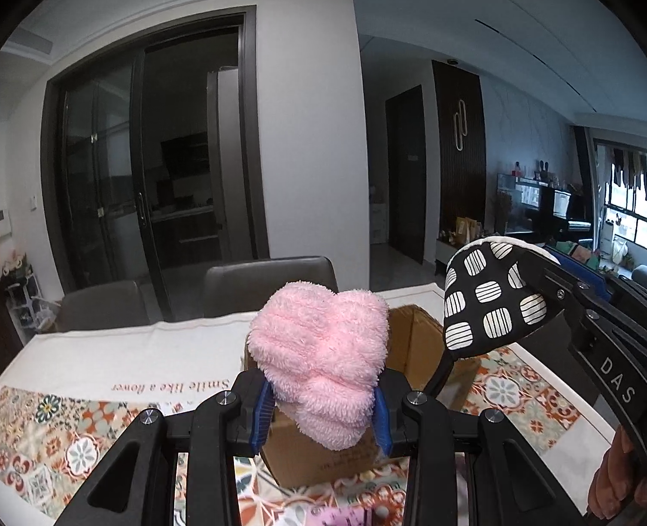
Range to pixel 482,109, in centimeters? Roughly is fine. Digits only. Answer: 218
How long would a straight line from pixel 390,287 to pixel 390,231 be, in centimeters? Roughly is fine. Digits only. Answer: 148
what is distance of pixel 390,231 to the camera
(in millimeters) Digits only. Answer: 3717
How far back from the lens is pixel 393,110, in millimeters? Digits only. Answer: 3001
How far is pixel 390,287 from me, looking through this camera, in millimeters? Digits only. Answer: 2452
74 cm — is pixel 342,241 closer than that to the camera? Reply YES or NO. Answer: NO.
